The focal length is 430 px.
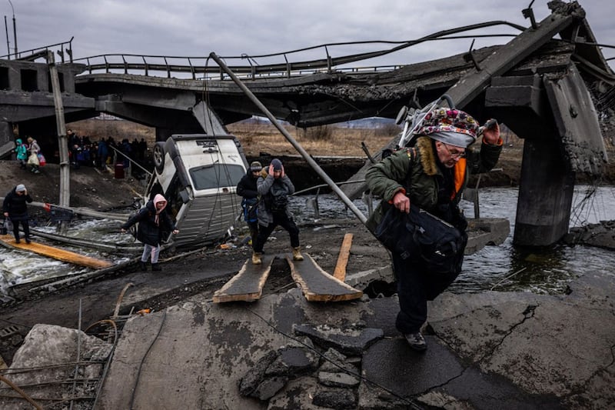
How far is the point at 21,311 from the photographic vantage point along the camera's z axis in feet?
25.5

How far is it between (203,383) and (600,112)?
13.6 meters

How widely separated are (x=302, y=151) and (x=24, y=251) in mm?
10411

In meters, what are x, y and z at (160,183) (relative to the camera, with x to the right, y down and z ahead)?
(-4.24, -0.62, 12.30)

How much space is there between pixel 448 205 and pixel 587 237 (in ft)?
45.6

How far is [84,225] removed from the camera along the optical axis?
17.0 m

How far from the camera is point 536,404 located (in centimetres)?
306

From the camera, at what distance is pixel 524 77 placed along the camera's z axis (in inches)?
419

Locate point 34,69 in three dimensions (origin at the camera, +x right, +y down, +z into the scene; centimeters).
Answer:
(-1531, -758, 2389)

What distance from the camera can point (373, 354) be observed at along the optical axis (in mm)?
3584

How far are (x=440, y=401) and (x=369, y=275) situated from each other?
4.37m

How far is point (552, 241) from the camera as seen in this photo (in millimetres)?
14148

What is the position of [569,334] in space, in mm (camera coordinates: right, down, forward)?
(2333, 1151, 3801)

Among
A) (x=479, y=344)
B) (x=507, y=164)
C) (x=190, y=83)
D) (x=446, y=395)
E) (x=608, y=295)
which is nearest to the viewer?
(x=446, y=395)

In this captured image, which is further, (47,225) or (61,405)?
(47,225)

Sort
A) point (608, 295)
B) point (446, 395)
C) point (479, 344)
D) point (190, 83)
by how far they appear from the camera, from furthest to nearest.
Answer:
point (190, 83) > point (608, 295) > point (479, 344) > point (446, 395)

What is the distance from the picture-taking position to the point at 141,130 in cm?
7619

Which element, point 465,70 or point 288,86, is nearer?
point 465,70

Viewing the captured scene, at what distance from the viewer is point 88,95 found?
30.0m

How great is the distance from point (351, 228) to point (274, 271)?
5.98 meters

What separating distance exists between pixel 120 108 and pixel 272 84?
12.3 meters

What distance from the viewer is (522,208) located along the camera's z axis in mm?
14359

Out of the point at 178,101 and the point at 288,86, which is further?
the point at 178,101
